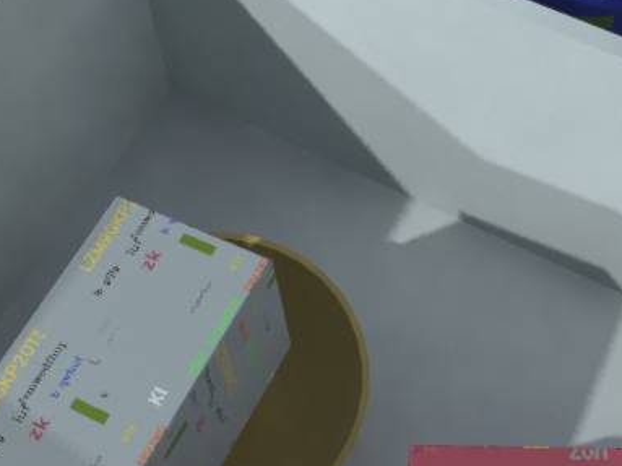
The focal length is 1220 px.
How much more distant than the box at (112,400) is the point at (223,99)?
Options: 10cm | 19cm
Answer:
19cm
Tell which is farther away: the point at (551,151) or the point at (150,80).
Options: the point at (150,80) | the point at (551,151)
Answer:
the point at (150,80)
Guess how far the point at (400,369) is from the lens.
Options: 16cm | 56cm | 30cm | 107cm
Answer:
56cm
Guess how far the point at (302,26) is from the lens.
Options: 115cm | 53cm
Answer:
53cm
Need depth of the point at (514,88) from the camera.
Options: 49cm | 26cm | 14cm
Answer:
49cm
